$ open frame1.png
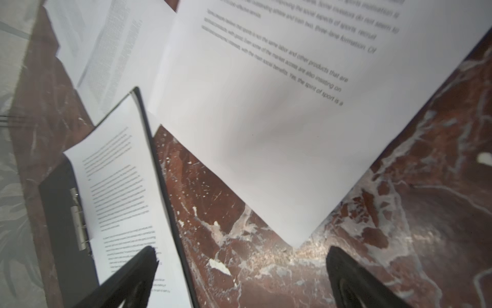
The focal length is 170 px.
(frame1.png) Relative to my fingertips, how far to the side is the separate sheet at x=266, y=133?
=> right 2.4 centimeters
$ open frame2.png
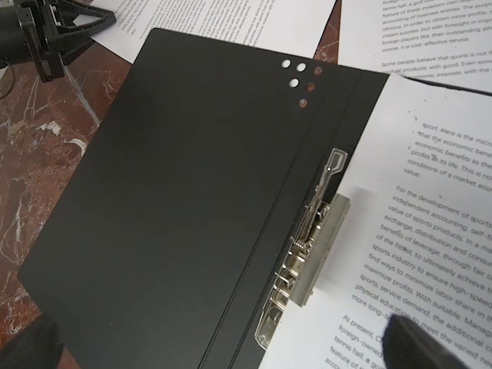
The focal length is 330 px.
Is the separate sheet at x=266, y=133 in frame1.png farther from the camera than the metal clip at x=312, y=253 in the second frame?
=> no
